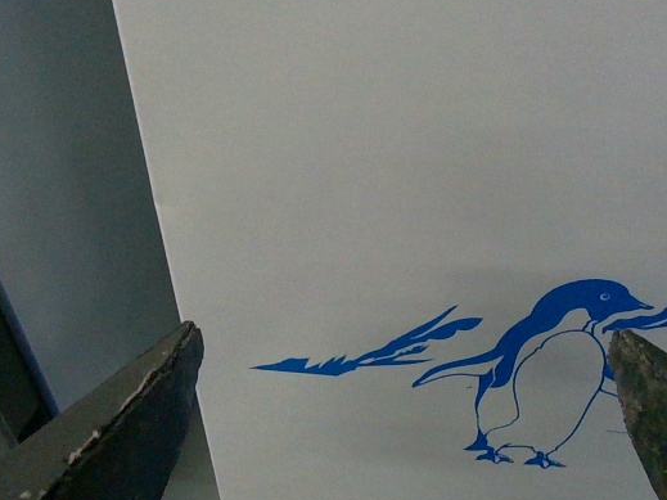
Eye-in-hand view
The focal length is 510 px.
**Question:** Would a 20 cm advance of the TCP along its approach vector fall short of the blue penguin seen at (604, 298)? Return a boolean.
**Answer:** False

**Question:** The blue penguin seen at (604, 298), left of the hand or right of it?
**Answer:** Right

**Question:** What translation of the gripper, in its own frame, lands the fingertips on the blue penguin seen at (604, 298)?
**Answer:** Right 9.8 cm, down 6.5 cm and forward 10.1 cm

